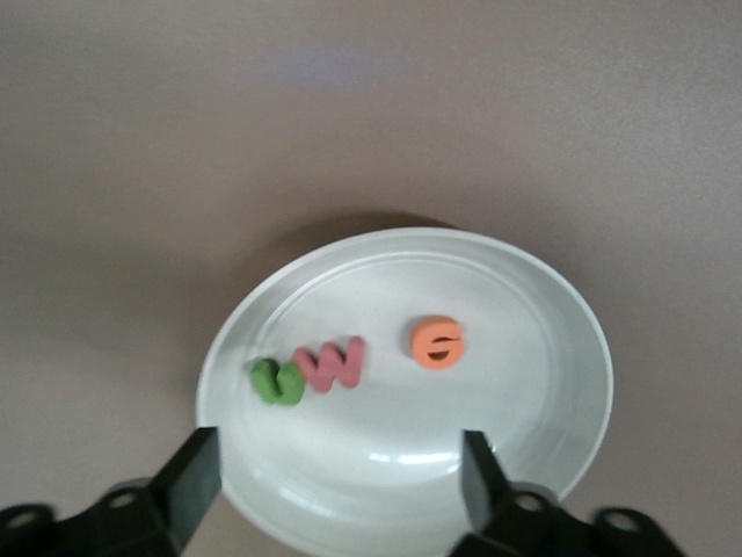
The side-to-side move that centers the gripper on the beige plate at pixel (510, 393) is 0.084 metres to the right.
In camera coordinates, the beige plate at pixel (510, 393) has a depth of 0.237 metres.
